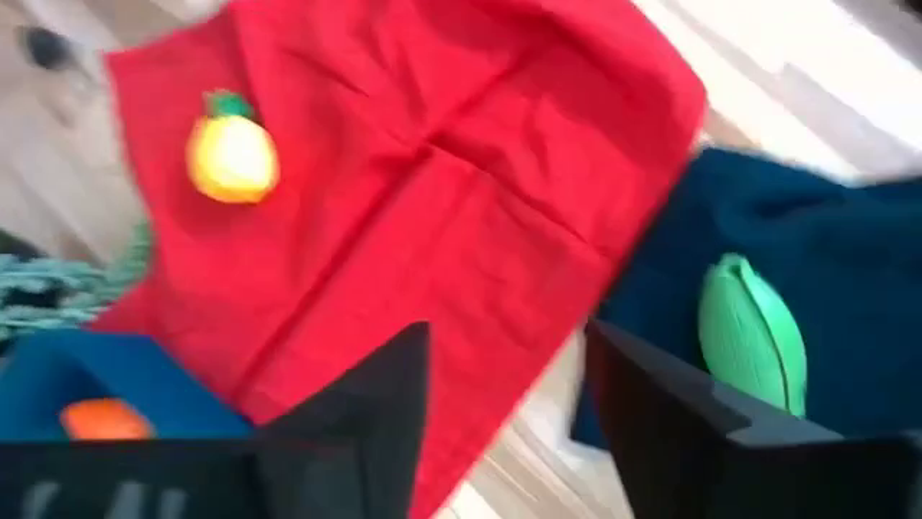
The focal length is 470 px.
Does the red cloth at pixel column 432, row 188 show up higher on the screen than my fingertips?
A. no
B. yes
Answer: B
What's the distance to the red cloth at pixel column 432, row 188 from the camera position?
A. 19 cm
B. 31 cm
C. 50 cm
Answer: B
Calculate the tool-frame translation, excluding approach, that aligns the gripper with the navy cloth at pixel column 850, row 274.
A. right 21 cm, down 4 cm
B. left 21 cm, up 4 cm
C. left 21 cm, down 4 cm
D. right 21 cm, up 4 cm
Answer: A
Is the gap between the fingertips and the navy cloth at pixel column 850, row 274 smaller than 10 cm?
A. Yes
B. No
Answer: B
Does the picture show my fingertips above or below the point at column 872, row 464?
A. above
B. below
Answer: A
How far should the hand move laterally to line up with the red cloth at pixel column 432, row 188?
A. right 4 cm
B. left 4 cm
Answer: B
